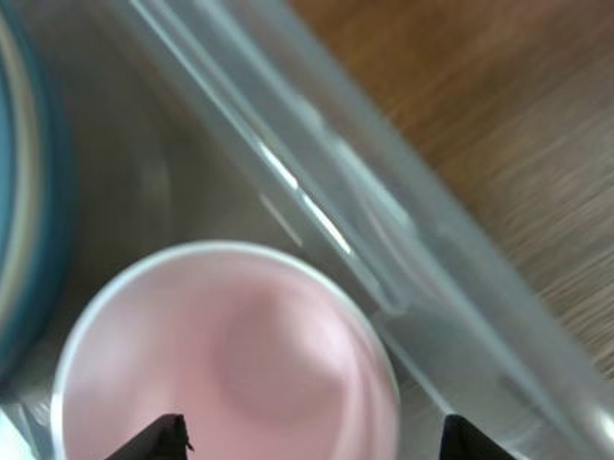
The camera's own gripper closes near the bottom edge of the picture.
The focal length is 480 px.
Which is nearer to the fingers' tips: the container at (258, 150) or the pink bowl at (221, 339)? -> The pink bowl.
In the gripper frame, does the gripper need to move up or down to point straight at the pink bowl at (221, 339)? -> Down.
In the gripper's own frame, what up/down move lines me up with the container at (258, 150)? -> Up 1.1 inches.
